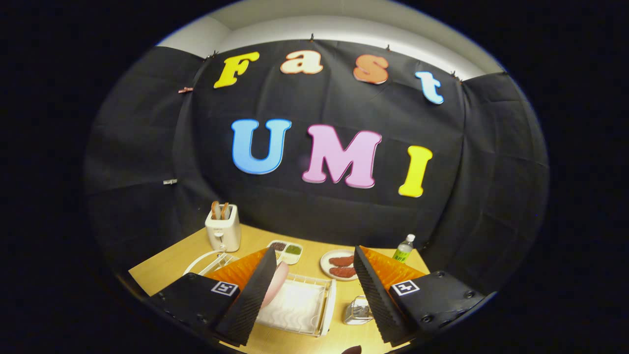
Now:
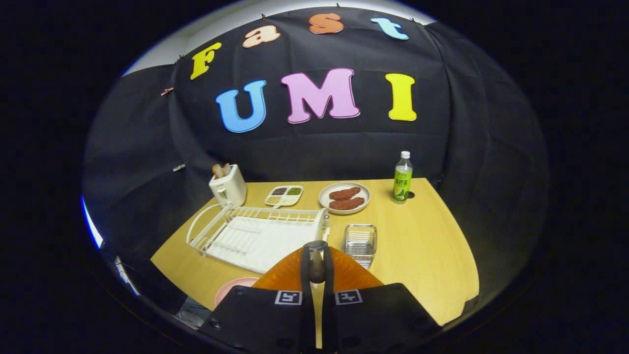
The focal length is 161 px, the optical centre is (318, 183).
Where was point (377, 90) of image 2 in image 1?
[395, 161]
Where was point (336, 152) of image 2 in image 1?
[340, 217]
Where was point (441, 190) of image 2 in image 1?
[424, 256]
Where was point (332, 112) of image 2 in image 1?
[348, 179]
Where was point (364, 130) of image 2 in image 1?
[372, 201]
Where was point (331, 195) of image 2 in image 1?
[331, 261]
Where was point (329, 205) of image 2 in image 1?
[329, 271]
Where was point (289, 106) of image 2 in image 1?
[308, 161]
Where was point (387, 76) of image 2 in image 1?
[409, 149]
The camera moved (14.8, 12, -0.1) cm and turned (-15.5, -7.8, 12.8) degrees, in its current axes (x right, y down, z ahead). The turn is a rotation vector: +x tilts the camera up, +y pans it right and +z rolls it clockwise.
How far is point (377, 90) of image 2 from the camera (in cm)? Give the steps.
Match in image 1: (395, 161)
Lens distortion: too large to triangulate
Depth by eye ≈ 62.6 cm
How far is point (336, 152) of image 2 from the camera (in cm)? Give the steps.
Match in image 1: (340, 217)
Lens distortion: small
Without the rotation = (340, 217) rotated by (15.5, 7.8, -12.8) degrees = (365, 165)
Disparity in x = 365 − 336 = 29 px
Pixels from centre = 365 − 318 = 47 px
Depth = (focal length × move right − pixels from centre × move ahead) / disparity = (161 × 14.8 − 47 × (-0.1)) / 29 = (2382.8 − (-4.7)) / 29 = 2387.5 / 29 = 82.3 cm
